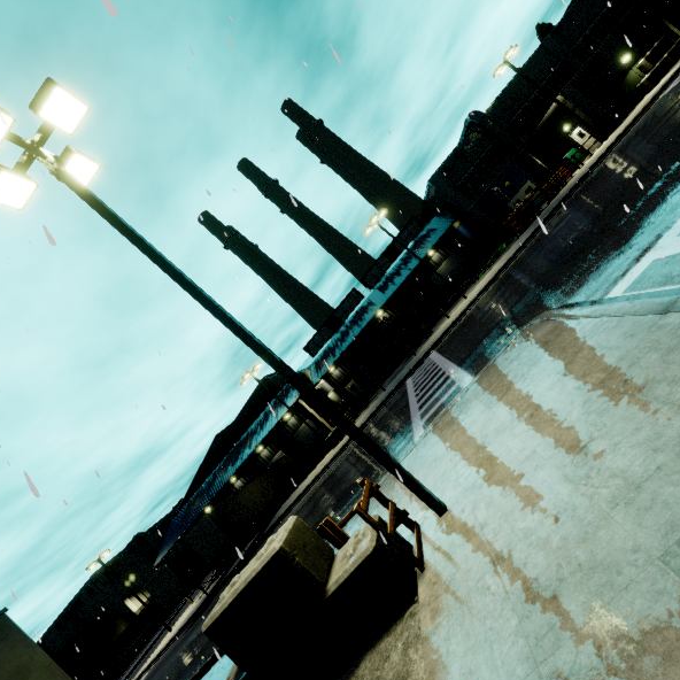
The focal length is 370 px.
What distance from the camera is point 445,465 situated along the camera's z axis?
7425 mm

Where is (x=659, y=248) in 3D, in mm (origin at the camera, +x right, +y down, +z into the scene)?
(6249, -1767, 7023)

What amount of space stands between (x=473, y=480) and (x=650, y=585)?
3428 mm

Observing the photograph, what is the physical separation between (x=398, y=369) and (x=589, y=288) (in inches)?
1142

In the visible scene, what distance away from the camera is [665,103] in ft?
61.4

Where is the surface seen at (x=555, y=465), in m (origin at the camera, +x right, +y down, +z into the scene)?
(2.66, 1.56, 4.42)

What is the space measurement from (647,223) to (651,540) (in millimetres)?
8741

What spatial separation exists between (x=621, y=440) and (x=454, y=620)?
2667 millimetres

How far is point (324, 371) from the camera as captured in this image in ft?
135

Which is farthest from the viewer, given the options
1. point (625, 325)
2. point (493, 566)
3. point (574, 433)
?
point (625, 325)

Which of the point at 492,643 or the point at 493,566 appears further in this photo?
the point at 493,566

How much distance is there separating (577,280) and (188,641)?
2806 centimetres

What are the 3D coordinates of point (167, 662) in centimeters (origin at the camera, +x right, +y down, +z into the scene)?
(-1111, 2083, 2362)

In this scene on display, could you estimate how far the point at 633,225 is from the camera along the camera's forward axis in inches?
365

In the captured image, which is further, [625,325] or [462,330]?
[462,330]

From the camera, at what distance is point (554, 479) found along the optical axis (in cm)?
425

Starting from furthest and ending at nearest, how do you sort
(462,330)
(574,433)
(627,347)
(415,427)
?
(462,330) → (415,427) → (627,347) → (574,433)

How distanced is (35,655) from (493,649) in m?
9.33

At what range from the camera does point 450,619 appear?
400cm

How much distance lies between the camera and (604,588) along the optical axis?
9.16ft

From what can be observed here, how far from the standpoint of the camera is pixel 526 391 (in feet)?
22.1

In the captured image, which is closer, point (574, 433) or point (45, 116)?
point (574, 433)

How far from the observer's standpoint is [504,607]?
349 centimetres
